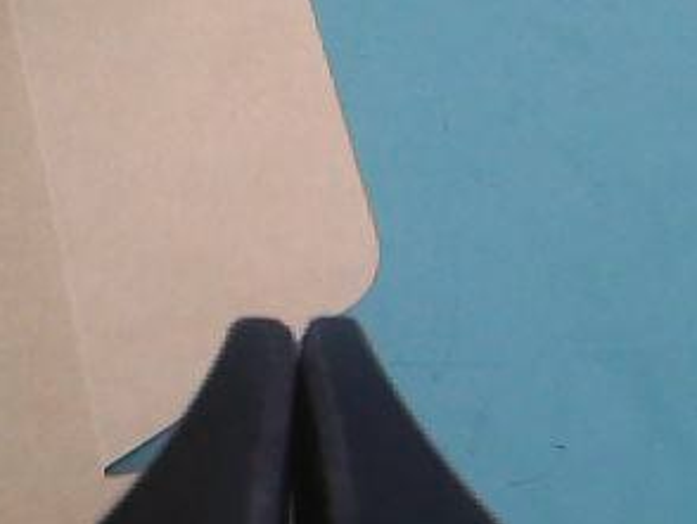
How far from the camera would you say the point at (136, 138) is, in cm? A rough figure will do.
The point at (136, 138) sits about 37 cm away.
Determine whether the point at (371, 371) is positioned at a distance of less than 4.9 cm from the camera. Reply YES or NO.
NO.
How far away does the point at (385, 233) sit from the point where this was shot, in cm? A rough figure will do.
Approximately 38 cm.
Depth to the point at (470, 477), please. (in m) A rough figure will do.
0.37 m.
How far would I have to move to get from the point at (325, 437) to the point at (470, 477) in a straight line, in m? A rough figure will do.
I'd say 0.28 m.
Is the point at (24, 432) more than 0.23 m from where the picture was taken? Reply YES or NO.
YES.
